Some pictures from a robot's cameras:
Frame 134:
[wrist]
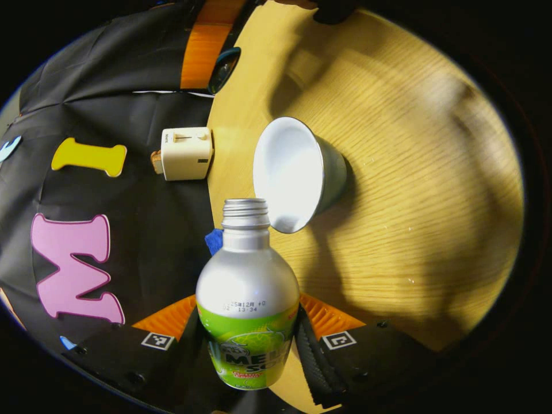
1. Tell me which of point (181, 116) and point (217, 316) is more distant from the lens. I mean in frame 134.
point (181, 116)
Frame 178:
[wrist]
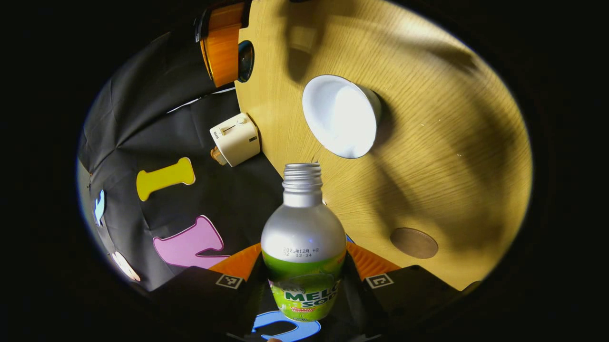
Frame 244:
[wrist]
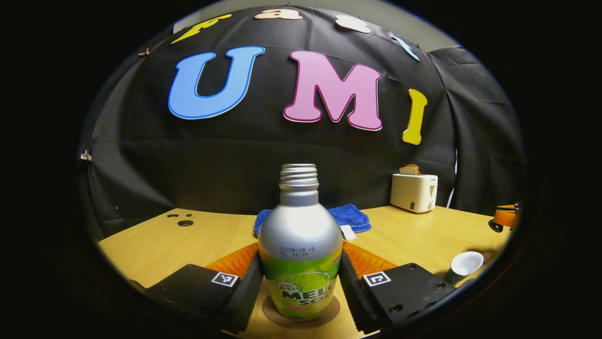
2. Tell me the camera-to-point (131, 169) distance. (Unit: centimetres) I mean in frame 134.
43.4 centimeters
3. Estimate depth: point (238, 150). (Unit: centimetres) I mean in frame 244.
41.2 centimeters
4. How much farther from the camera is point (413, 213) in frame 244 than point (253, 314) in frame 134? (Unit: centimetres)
37.3 centimeters
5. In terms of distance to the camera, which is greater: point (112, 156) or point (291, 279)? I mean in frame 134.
point (112, 156)
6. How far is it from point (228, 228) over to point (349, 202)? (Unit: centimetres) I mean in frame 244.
42.7 centimeters
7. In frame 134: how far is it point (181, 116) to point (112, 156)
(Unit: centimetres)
28.1 centimeters
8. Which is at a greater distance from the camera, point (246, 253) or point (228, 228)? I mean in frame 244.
point (228, 228)
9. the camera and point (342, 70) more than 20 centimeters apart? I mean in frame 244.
yes
